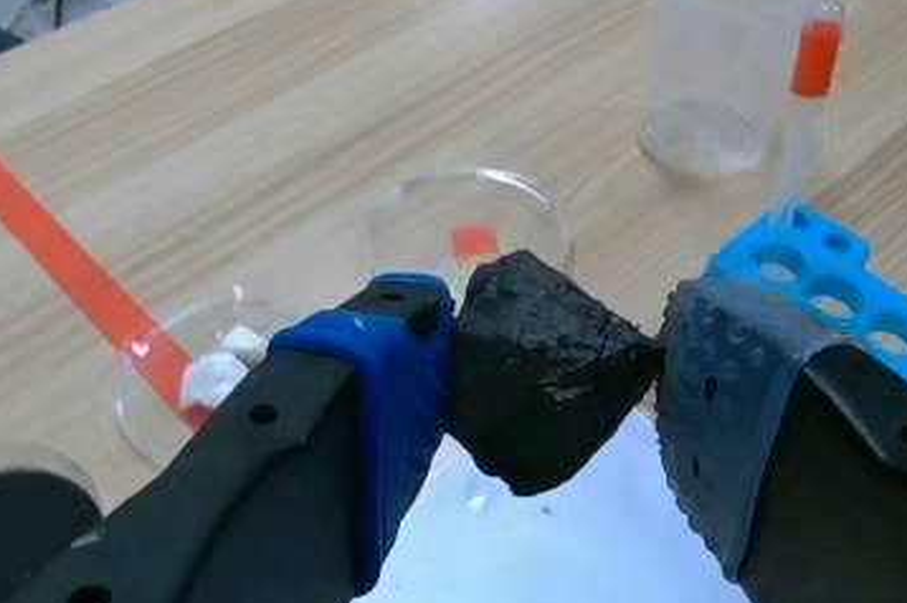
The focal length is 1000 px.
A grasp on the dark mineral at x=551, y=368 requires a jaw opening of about 0.027 metres.
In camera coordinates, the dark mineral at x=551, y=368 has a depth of 0.137 metres.
